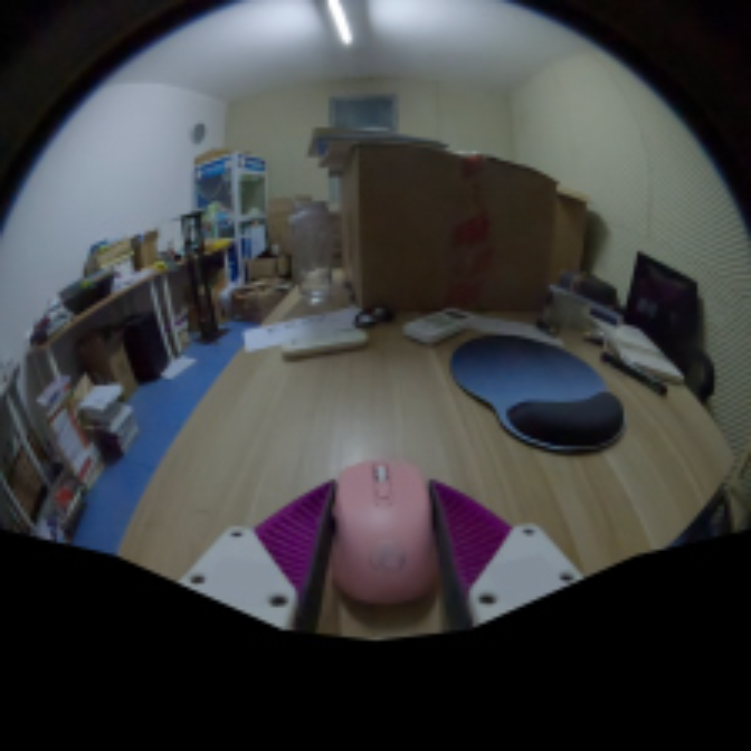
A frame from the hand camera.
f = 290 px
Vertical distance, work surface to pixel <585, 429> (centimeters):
1.8
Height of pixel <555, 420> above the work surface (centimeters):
1.9
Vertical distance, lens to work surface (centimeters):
18.2
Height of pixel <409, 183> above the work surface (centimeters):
23.9
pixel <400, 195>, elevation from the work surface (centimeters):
21.7
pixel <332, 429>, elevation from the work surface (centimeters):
0.0
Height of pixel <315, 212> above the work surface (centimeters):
19.2
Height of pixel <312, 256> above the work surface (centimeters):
10.0
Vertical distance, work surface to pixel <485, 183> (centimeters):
25.6
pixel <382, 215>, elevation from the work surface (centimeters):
17.9
